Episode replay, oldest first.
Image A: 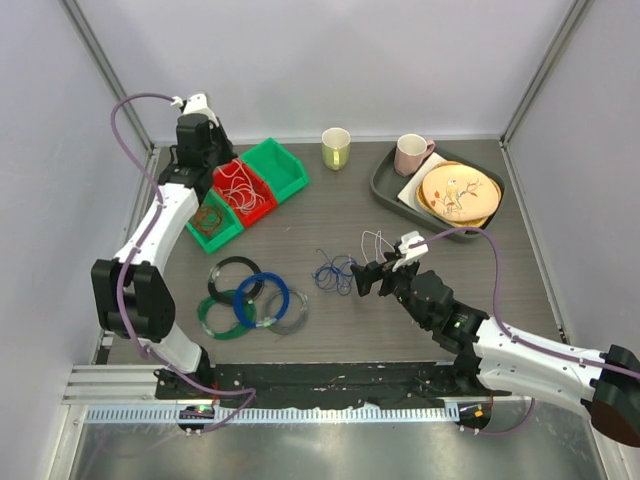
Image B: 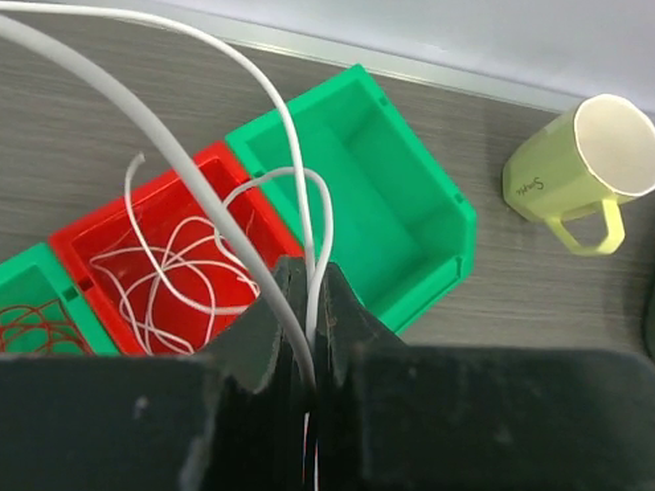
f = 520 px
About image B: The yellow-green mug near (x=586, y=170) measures 88 millimeters across.
